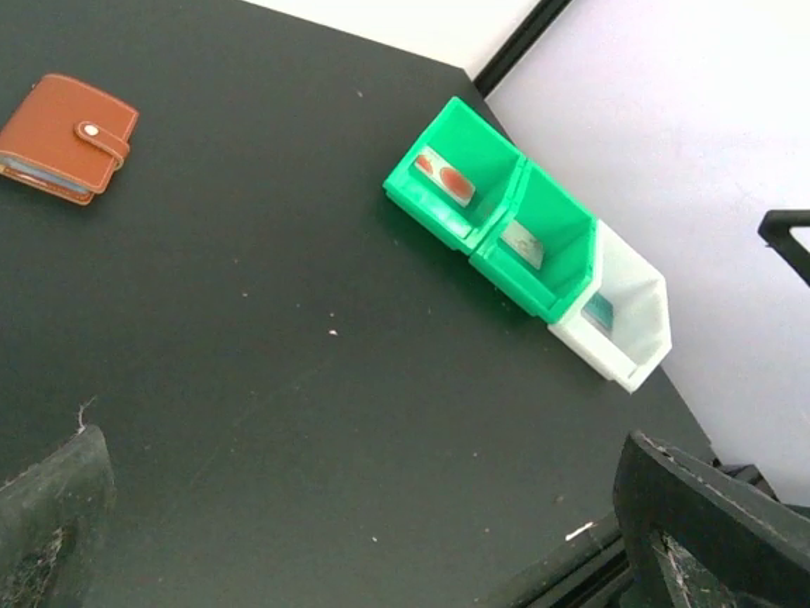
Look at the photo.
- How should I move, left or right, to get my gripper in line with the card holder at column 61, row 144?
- Aligning the TCP with the card holder at column 61, row 144 requires a shift to the left.
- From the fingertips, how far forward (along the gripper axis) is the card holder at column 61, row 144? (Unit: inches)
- The along-axis distance from the fingertips to the card holder at column 61, row 144 works out to 12.8 in.
